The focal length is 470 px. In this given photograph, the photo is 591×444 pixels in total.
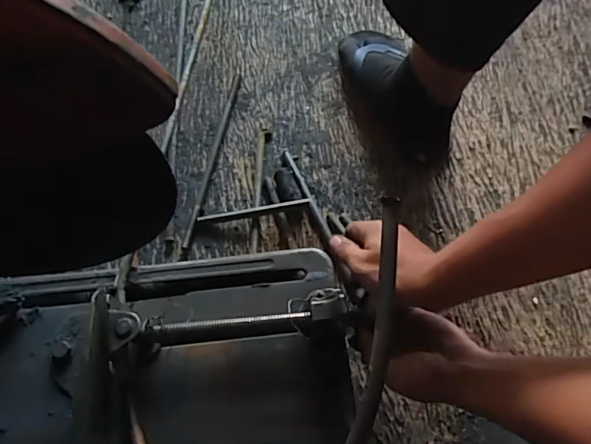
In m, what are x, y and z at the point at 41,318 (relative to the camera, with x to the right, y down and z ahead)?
(-0.278, 0.105, 0.505)

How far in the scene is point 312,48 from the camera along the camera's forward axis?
2.486 ft

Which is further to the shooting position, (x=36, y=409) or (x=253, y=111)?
(x=253, y=111)

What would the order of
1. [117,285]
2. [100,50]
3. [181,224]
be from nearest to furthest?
[100,50], [117,285], [181,224]

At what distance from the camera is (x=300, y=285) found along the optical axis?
20.58 inches

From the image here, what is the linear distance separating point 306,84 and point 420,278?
430 mm

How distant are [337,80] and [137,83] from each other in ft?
1.777

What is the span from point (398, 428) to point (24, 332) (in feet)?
1.385

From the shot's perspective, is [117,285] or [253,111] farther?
[253,111]

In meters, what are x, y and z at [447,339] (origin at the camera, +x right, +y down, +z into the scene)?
(0.141, 0.108, 0.439)

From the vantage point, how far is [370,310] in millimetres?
465

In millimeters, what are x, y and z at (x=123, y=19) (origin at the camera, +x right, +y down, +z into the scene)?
(-296, -350, 799)

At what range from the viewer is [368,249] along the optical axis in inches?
16.89

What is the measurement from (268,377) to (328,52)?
0.513 meters

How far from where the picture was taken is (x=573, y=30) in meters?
0.776

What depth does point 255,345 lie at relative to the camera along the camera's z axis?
1.627ft

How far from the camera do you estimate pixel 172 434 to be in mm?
456

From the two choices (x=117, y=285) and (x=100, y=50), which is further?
(x=117, y=285)

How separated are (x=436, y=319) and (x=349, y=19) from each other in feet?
1.788

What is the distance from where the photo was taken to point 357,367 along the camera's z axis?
0.547 meters

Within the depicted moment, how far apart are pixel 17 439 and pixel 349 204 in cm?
46.0

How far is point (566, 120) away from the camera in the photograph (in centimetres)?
70.2

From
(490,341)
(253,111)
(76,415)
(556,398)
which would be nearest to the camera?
(556,398)
